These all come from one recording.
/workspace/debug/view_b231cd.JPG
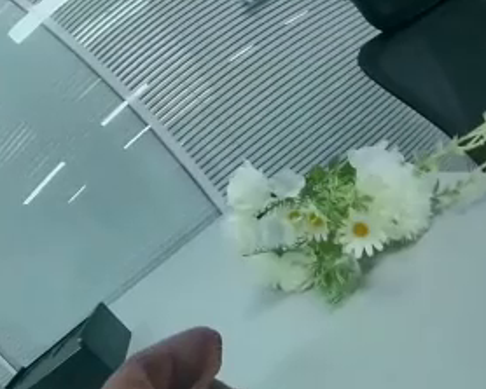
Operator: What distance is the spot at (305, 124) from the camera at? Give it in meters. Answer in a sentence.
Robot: The picture puts the spot at (305, 124) at a depth of 0.974 m.
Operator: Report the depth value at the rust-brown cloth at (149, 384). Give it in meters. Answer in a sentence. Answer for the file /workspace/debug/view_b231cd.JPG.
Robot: The distance between the camera and the rust-brown cloth at (149, 384) comes out to 0.077 m.
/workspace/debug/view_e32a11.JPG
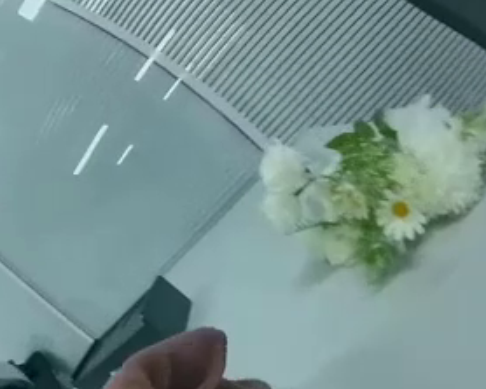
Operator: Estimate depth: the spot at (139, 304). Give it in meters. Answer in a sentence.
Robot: The spot at (139, 304) lies at roughly 0.439 m from the camera.
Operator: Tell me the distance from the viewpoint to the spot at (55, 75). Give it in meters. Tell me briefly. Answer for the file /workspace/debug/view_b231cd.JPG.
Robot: The spot at (55, 75) sits 0.769 m from the camera.
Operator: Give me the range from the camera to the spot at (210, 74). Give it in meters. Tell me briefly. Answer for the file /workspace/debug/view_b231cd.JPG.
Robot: The spot at (210, 74) is at a depth of 0.901 m.
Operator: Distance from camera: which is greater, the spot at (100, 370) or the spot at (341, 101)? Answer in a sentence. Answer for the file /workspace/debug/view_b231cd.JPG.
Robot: Between the spot at (100, 370) and the spot at (341, 101), the more distant from the lens is the spot at (341, 101).
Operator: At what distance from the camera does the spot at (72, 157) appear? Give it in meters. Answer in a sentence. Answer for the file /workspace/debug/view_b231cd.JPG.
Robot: Measured from the camera, the spot at (72, 157) is 0.773 m away.
